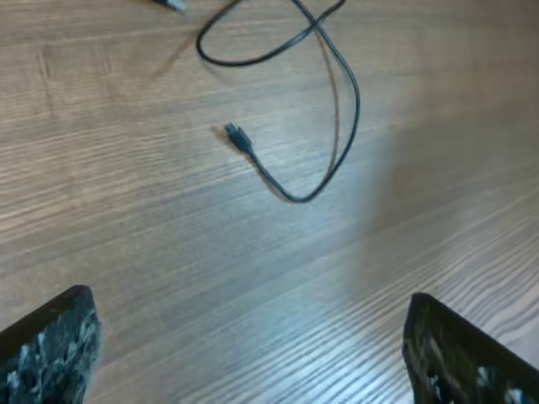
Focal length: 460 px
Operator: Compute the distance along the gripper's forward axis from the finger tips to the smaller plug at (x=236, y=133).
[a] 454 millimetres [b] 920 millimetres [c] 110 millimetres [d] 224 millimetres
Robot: d
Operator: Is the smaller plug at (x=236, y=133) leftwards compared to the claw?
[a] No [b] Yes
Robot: b
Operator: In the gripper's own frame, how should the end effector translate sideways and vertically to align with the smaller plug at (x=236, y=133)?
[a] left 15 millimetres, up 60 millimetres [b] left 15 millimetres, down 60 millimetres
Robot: b
